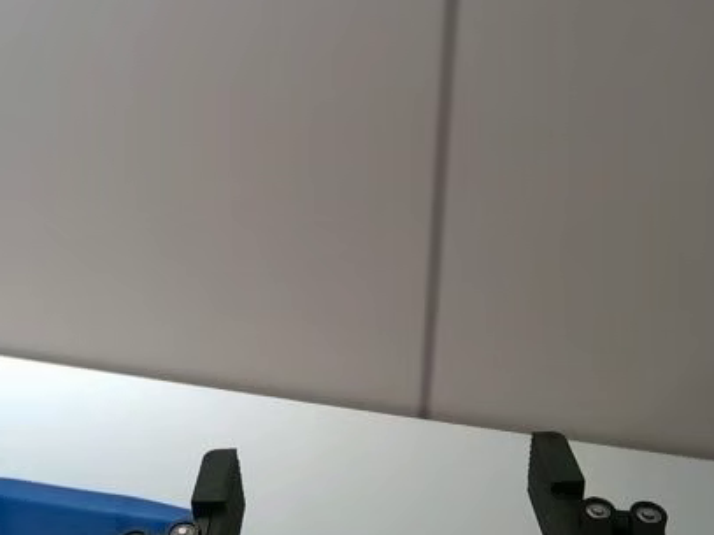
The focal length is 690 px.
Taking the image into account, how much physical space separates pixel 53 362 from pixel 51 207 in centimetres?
15.4

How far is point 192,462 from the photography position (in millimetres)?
515

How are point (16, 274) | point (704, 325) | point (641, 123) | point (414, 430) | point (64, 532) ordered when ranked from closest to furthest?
point (64, 532) < point (641, 123) < point (704, 325) < point (414, 430) < point (16, 274)

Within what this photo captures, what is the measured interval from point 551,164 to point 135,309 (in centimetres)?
37.6

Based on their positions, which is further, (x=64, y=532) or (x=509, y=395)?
(x=509, y=395)

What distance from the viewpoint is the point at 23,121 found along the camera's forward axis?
1.883ft

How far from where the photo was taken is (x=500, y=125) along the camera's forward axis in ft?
1.580

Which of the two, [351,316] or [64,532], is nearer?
[64,532]

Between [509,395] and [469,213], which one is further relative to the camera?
[509,395]

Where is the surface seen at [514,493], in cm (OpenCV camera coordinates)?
(11.2, 16.0, 48.3)

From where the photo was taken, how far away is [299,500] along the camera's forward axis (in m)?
0.478

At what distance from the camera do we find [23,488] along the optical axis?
1.241ft

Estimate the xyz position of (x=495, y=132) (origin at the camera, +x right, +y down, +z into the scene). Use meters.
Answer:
(0.097, -0.094, 0.484)

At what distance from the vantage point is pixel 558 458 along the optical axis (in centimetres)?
16.2

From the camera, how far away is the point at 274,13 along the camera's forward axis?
0.491 meters

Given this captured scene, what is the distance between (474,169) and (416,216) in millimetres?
56

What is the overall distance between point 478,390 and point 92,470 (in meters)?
0.305

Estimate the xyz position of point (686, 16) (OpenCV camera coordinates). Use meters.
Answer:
(0.204, -0.155, 0.427)

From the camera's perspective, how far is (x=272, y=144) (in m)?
0.528

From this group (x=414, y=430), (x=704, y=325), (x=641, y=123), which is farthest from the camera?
(x=414, y=430)

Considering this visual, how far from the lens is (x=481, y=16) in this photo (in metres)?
0.459

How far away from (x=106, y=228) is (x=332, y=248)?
20.2cm

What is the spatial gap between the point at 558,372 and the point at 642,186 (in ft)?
0.522
